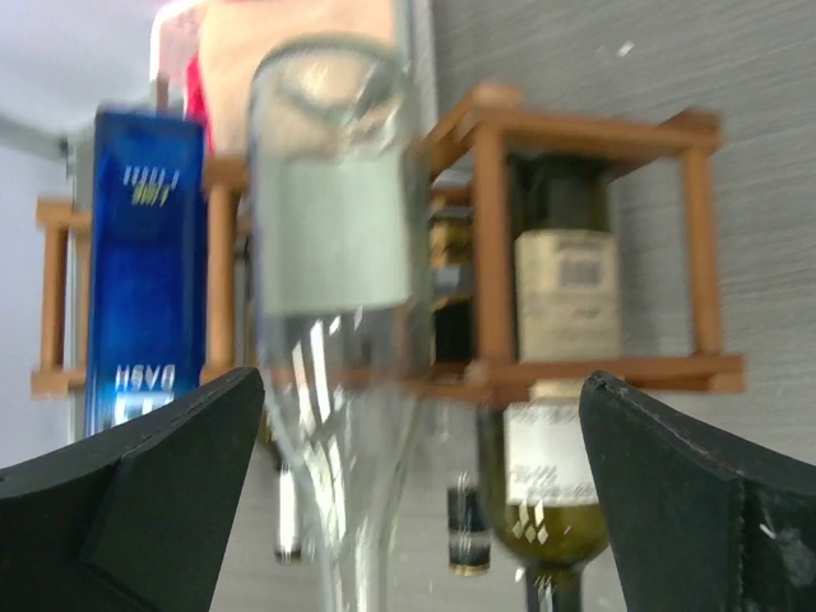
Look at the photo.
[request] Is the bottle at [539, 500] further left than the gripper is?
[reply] no
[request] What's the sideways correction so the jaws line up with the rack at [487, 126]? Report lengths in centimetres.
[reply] right 3 centimetres
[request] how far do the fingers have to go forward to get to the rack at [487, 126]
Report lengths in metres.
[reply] 0.12 metres
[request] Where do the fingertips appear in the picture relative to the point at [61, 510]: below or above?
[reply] above
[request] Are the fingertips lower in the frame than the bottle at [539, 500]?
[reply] no
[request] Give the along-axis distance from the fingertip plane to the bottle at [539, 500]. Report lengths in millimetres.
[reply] 13 millimetres
